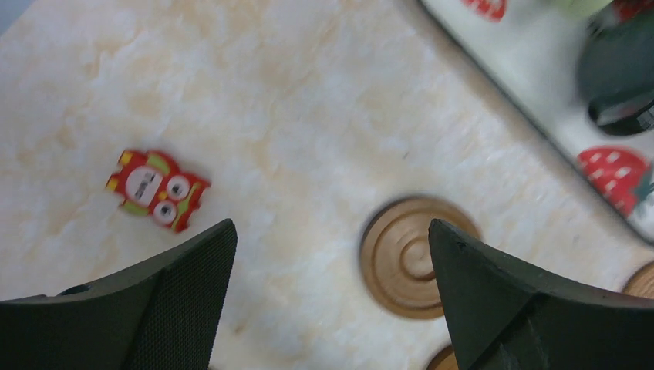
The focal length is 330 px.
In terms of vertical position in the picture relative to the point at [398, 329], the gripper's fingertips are further up.
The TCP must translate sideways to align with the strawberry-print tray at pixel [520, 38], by 16.0 centimeters to the right.
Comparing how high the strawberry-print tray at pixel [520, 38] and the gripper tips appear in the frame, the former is higher.
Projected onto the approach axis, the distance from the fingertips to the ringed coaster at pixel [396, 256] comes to 5.7 centimeters.
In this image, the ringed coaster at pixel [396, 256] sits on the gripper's right.
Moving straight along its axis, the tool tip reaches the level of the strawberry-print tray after 19.5 centimeters.
